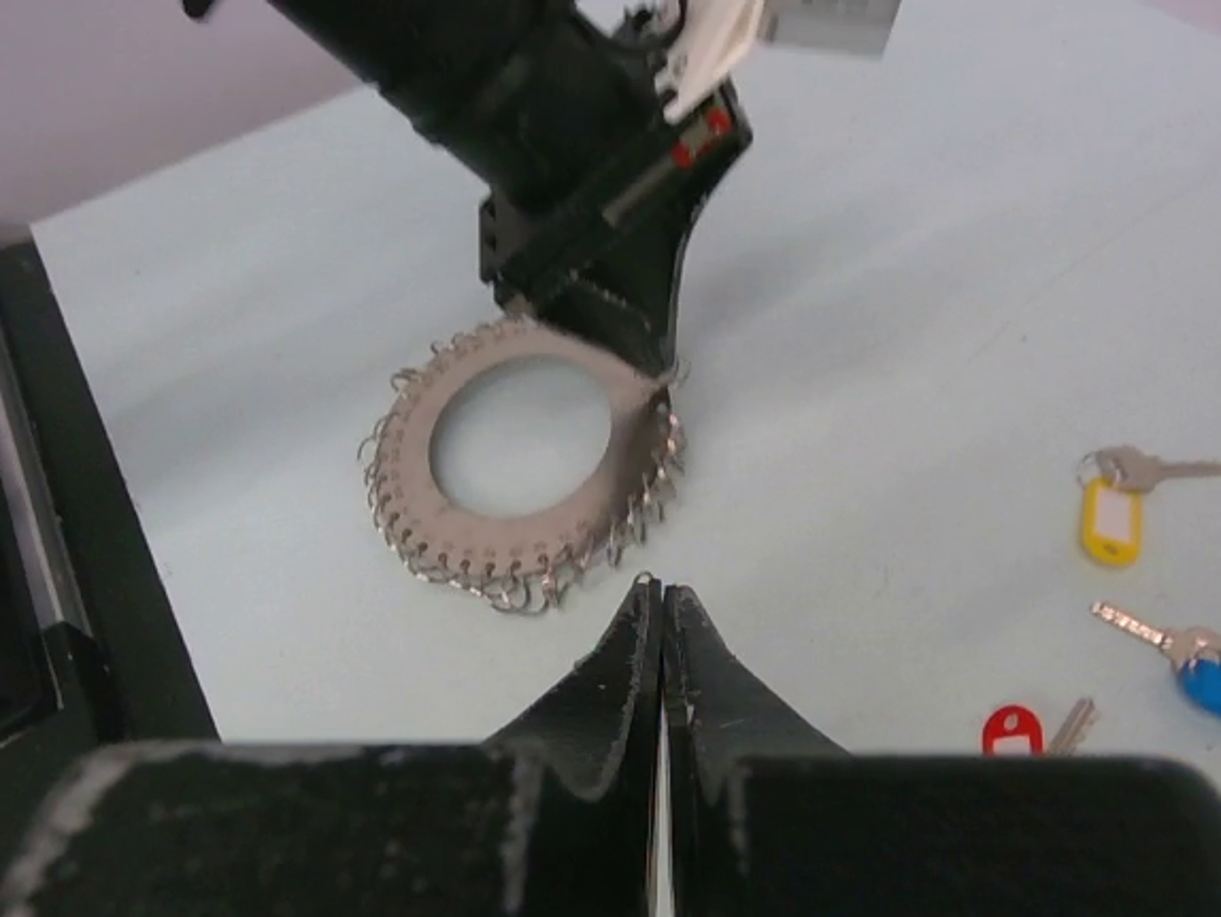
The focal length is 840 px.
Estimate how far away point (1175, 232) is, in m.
0.437
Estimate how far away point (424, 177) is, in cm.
51.5
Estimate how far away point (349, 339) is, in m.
0.441
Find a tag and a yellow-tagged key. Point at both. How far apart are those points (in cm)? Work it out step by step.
Tag: at (1219, 688), depth ≈ 29.4 cm
Yellow-tagged key: at (1111, 518), depth ≈ 34.0 cm
Offset in the image plane ≈ 6.2 cm
Depth offset = 34.0 - 29.4 = 4.6 cm
Distance = √(offset in the image plane² + depth offset²) = √(6.2² + 4.6²) = 7.7 cm
